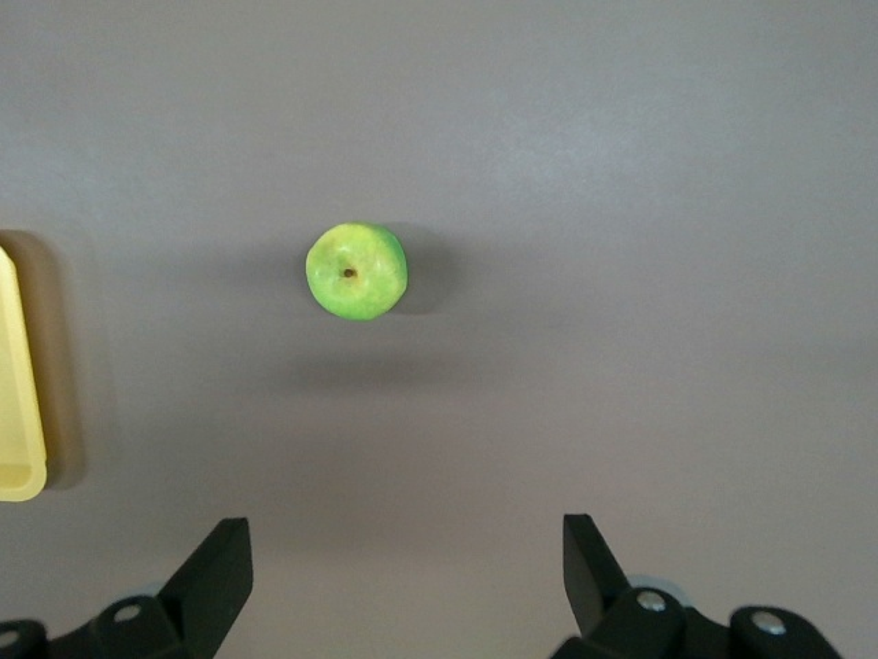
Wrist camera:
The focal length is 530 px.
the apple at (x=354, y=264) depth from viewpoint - 404 mm
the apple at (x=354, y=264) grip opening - 78 mm
